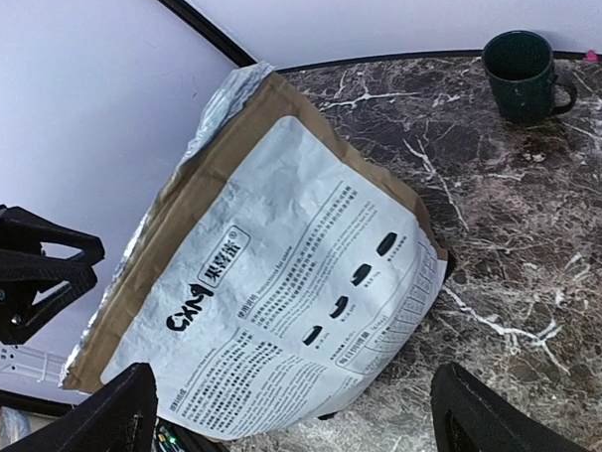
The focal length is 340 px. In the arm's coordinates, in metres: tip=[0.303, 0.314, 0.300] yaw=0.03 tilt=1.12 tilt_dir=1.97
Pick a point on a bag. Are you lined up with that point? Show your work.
Bag: at (280, 270)
Spot straight below the gripper: (465, 381)
Gap right in the image ~ -0.064 m
Gap up in the image ~ 0.077 m
Image right, in the arm's axes = (cos(yaw), sin(yaw)) = (cos(0.03), sin(0.03)) = (1.000, 0.030)
Image up, in the arm's axes = (-sin(yaw), cos(yaw)) = (-0.030, 1.000)
Move = gap right * image right + gap up * image up = -0.064 * (1.000, 0.030) + 0.077 * (-0.030, 1.000) = (-0.066, 0.075) m
New position = tip + move = (0.303, 0.314) + (-0.066, 0.075) = (0.237, 0.389) m
Distance to move = sqrt((-0.066)**2 + 0.075**2) = 0.100 m
Lined up (within 0.02 m)? 0.100 >= 0.02, so no
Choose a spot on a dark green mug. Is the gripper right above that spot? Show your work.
Dark green mug: at (517, 57)
Spot straight below the gripper: (465, 381)
Gap right in the image ~ 0.178 m
Gap up in the image ~ 0.335 m
Image right, in the arm's axes = (cos(yaw), sin(yaw)) = (cos(0.03), sin(0.03)) = (1.000, 0.030)
Image up, in the arm's axes = (-sin(yaw), cos(yaw)) = (-0.030, 1.000)
Move = gap right * image right + gap up * image up = 0.178 * (1.000, 0.030) + 0.335 * (-0.030, 1.000) = (0.168, 0.340) m
New position = tip + move = (0.303, 0.314) + (0.168, 0.340) = (0.471, 0.654) m
Distance to move = sqrt(0.168**2 + 0.340**2) = 0.379 m
Lined up (within 0.02 m)? 0.379 >= 0.02, so no
